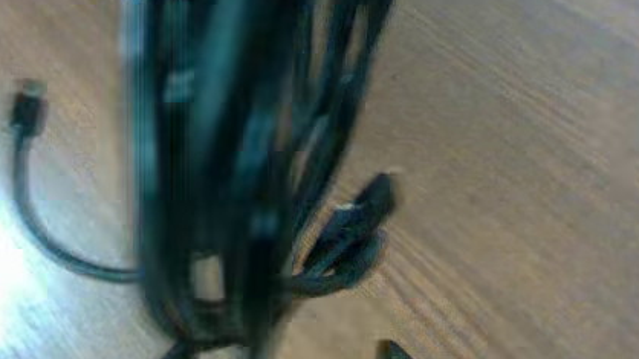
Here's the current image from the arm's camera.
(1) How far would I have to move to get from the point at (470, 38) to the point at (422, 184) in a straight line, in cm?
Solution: About 13.6cm.
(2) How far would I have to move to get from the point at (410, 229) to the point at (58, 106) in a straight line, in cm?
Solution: About 29.9cm.
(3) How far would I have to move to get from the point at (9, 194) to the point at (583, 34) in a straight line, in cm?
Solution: About 46.1cm.
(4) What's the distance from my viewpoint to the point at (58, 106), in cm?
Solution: About 39.7cm.
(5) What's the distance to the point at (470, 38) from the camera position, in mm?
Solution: About 403mm.
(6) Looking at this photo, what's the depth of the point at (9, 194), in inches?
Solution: About 14.3in.
